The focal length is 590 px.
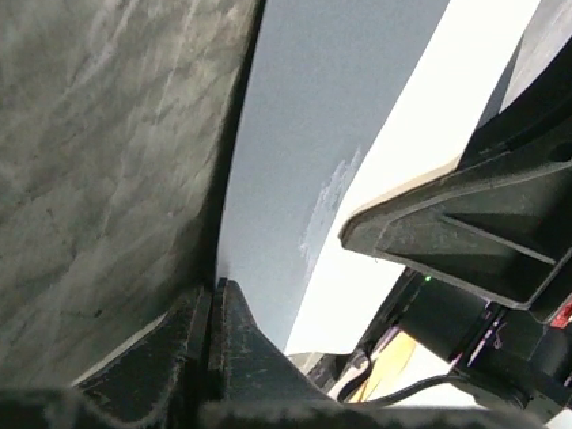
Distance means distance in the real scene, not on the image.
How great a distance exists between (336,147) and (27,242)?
10.5 cm

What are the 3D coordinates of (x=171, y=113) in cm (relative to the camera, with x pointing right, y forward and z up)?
(-2.0, 10.0, 1.7)

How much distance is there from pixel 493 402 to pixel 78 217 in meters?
0.441

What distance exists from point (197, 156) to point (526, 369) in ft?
1.338

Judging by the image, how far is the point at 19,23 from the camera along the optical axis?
0.065 metres

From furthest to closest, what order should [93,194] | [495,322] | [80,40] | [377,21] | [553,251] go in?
[495,322] > [553,251] > [377,21] > [93,194] > [80,40]

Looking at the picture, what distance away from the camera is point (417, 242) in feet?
0.750

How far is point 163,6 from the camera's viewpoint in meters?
0.084

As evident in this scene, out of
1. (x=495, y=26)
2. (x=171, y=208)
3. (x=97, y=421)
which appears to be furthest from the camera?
(x=495, y=26)

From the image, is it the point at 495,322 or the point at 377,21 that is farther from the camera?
the point at 495,322

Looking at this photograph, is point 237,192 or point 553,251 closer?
point 237,192

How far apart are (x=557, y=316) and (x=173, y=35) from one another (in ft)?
0.659

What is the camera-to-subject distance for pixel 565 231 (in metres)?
0.224

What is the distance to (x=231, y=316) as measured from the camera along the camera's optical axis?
111 mm

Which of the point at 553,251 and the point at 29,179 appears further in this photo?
the point at 553,251

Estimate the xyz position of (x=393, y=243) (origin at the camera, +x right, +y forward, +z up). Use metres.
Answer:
(0.040, 0.227, -0.011)

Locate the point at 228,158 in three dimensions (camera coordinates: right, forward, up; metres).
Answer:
(-0.013, 0.127, 0.012)

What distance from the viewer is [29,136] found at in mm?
76

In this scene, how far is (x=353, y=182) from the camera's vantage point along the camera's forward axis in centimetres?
20.6

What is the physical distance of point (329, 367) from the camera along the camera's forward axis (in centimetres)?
43.3

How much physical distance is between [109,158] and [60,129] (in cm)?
1.3

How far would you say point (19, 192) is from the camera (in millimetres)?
79

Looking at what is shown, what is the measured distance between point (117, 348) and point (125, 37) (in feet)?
0.259
